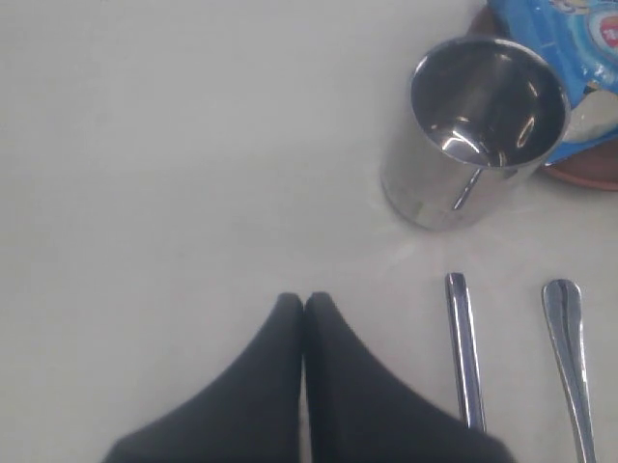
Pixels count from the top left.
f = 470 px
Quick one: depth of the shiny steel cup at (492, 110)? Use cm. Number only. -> 25.8
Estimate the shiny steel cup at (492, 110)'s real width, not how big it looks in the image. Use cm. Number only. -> 5.7
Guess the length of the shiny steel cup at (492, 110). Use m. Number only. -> 0.099
